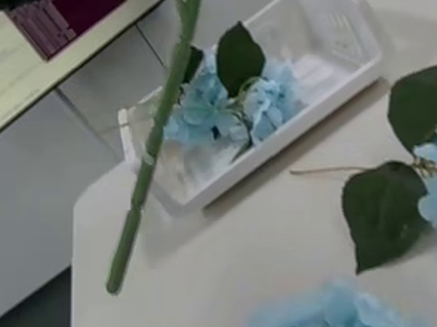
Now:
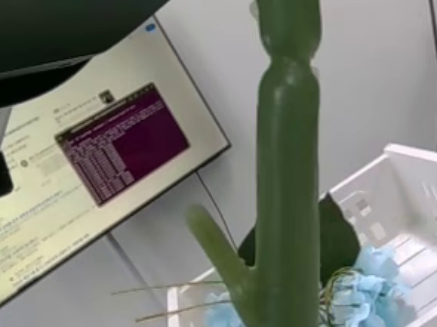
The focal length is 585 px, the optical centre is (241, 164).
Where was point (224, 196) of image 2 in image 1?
[164, 47]
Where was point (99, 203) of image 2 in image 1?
[46, 59]
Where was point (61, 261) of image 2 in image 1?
[16, 115]
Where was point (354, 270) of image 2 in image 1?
[260, 78]
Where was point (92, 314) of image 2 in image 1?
[50, 165]
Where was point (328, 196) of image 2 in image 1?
[240, 23]
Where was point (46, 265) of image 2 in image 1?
[2, 120]
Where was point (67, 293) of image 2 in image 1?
[24, 148]
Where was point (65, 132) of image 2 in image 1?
out of view
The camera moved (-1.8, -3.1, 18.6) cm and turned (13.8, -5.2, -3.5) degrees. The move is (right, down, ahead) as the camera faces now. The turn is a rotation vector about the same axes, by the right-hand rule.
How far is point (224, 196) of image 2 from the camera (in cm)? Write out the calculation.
Match in image 1: (164, 47)
Lens distortion: small
Without the rotation = (164, 47) rotated by (-13.8, 5.2, 3.5) degrees = (222, 187)
Disparity in y = 187 - 196 = -9 px, too small to triangulate
Depth by eye ≈ 232.6 cm
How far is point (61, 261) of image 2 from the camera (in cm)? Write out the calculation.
Match in image 1: (16, 115)
Lens distortion: small
Without the rotation = (16, 115) rotated by (-13.8, 5.2, 3.5) degrees = (73, 244)
Disparity in y = 244 - 261 = -17 px
Pixels from centre = 244 - 164 = 80 px
Depth = (focal length · move down - pixels from centre · move ahead) / disparity = (585 · (-3.1) - 80 · 18.6) / (-17) = (-1813.5 - 1488) / (-17) = -3301.5 / (-17) = 194.2 cm
